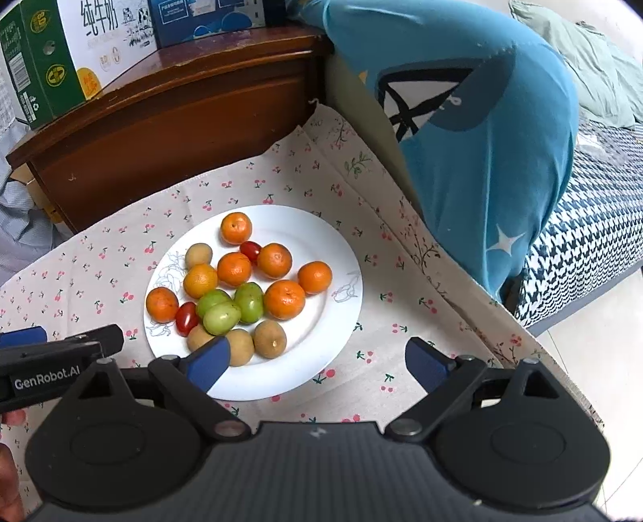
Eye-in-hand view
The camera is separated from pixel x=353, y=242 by 30.1 centimetres.
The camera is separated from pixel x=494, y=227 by 16.0 centimetres.
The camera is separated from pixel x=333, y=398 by 21.4 centimetres.
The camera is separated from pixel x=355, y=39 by 22.0 centimetres.
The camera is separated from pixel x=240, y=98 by 33.4 centimetres.
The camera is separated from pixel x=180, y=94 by 30.1 centimetres.
